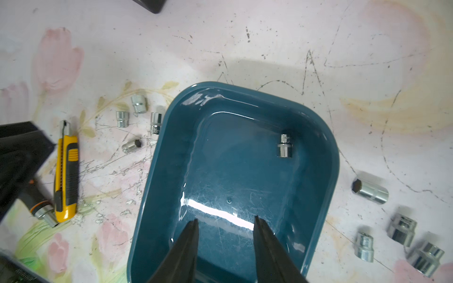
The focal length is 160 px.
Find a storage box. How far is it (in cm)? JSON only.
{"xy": [232, 171], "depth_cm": 21.1}
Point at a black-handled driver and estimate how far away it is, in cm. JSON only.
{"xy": [41, 208], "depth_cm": 27.2}
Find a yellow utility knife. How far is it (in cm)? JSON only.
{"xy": [66, 171], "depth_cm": 25.9}
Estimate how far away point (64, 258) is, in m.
0.284
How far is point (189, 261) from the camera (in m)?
0.074
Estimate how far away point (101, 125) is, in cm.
26.4
